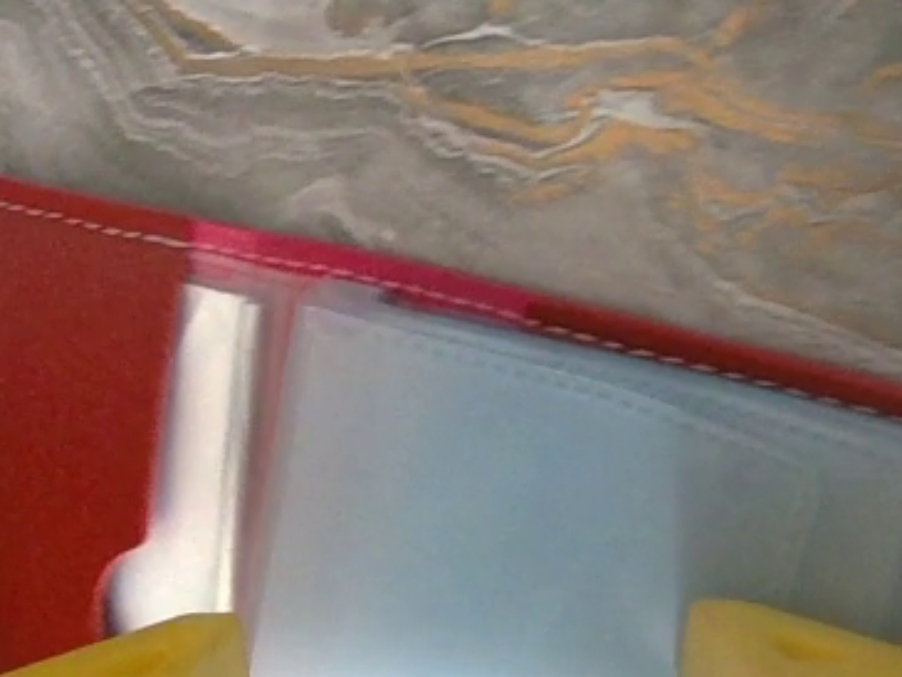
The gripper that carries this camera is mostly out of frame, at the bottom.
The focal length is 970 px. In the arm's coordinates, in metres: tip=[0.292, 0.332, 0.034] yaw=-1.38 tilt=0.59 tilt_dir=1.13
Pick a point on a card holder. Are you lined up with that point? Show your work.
Card holder: pixel (11, 436)
Where the gripper would land: (518, 605)
Offset right in the picture ≈ -0.075 m
Offset up in the picture ≈ 0.011 m
Picture right, in the arm's axes = (cos(yaw), sin(yaw)) = (cos(-1.38), sin(-1.38)) = (0.190, -0.982)
Picture up, in the arm's axes = (-sin(yaw), cos(yaw)) = (0.982, 0.190)
Move = offset right · picture right + offset up · picture up = -0.075 · (0.190, -0.982) + 0.011 · (0.982, 0.190) = (-0.003, 0.076) m
Target = tip + move = (0.292, 0.332) + (-0.003, 0.076) = (0.289, 0.408) m
Distance to move = √((-0.003)² + 0.076²) = 0.076 m
Lined up (within 0.02 m)? 0.076 ≥ 0.02, so no
